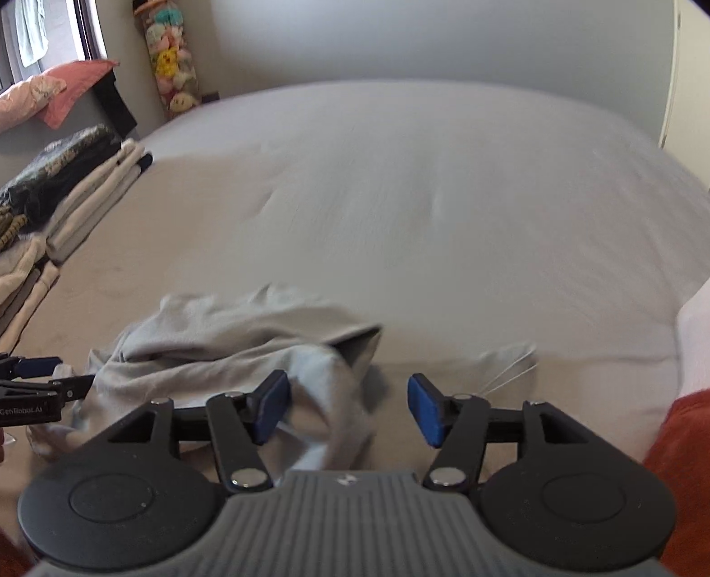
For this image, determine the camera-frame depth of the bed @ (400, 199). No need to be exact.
43cm
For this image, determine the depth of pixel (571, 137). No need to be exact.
59cm
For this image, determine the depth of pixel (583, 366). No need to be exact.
24cm
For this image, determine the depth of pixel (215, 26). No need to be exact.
150cm
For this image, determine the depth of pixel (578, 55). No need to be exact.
120cm
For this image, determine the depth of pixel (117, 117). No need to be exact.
139cm
